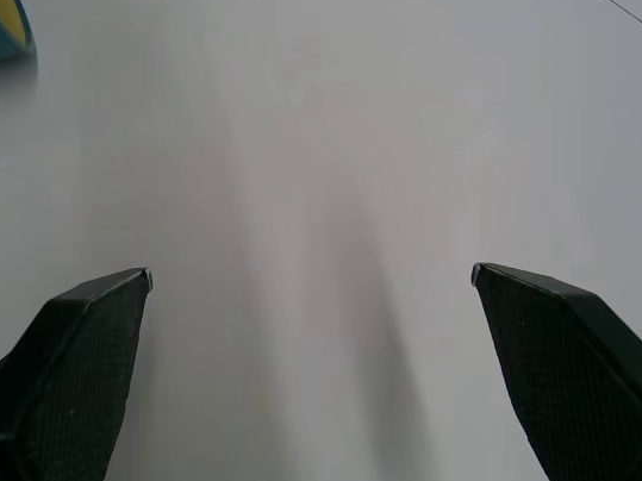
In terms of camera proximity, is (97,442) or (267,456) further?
(267,456)

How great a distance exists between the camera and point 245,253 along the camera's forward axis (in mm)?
149

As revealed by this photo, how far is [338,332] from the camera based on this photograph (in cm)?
14.1

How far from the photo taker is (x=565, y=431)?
72mm

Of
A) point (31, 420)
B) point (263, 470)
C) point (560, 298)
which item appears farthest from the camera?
point (263, 470)

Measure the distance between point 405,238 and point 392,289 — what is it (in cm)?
1.9

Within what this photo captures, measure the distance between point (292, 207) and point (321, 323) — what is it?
4.0 cm

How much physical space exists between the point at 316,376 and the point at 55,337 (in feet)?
0.275

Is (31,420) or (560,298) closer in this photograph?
(31,420)

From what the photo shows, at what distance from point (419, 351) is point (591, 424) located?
0.244ft

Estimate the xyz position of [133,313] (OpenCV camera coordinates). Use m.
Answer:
(-0.036, 0.014, 0.089)

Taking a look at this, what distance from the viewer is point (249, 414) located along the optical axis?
12.9 cm

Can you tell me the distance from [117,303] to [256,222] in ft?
0.249

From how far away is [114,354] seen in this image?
7.9cm

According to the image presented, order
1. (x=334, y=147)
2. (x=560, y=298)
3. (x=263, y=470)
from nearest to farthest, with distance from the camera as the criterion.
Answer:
(x=560, y=298)
(x=263, y=470)
(x=334, y=147)

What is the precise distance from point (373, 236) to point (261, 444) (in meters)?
0.072

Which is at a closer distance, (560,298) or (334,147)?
(560,298)

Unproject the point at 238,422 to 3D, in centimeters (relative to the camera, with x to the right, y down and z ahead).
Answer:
(-2.3, 5.0, 12.7)

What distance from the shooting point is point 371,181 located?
0.165 metres

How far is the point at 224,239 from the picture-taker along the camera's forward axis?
0.492 feet

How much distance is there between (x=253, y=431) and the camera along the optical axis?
0.127 m

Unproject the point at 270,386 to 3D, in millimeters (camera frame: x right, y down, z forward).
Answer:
(-14, 41, 133)

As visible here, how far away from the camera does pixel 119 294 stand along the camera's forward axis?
0.084m
